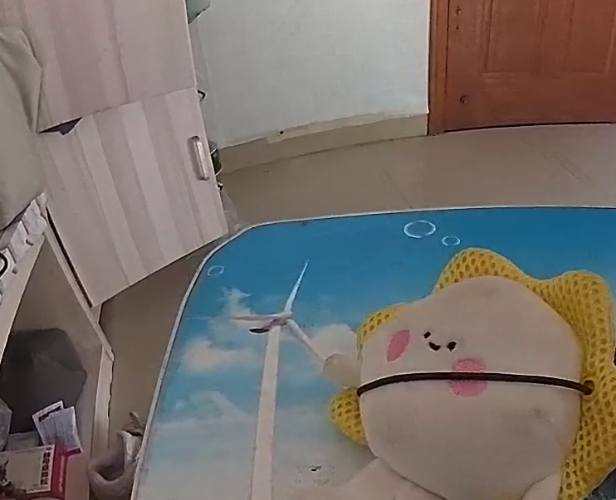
Please determine whether the spot at pixel (603,168) is closer to the camera than the spot at pixel (471,383). (yes/no) Answer: no
Work out which of the spot at pixel (330,334) and the spot at pixel (585,362) is closer to the camera. Answer: spot at pixel (585,362)
Depth to the spot at pixel (252,399), please. Give it in meters. Just the number. Answer: 0.220
What is the Euclidean distance between the spot at pixel (330,334) and the spot at pixel (603,168), in meters? Just the number. Answer: 1.546
The spot at pixel (83,150) is how far from the camera, in meters? Just the number. Answer: 0.849
how far away is the spot at pixel (77,337) from the camera in this shot
Give it in meters. Just the number. Answer: 0.977
